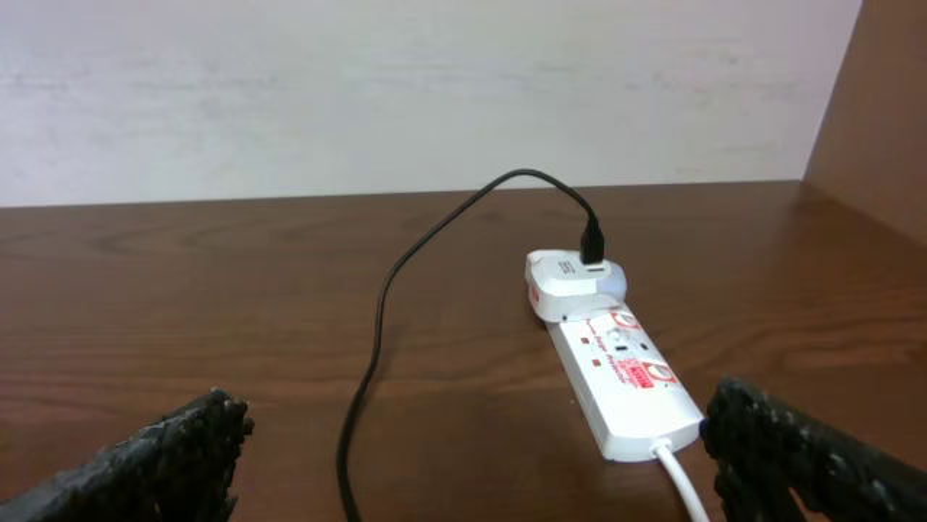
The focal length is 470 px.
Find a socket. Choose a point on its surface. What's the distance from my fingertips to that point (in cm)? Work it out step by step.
Where the fingertips would meet: pixel (458, 431), depth: about 9.5 cm
Socket: pixel (623, 373), depth: about 30.3 cm
Ahead = object depth - fingertip depth = 30.3 - 9.5 = 20.8 cm
Right of the fingertips: about 10.6 cm
Down from the fingertips: about 3.9 cm
Straight-line distance = sqrt(ahead^2 + right^2 + down^2) = sqrt(20.8^2 + 10.6^2 + 3.9^2) = 23.7 cm
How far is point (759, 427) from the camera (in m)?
0.076
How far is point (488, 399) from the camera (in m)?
0.321
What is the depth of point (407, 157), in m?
0.601
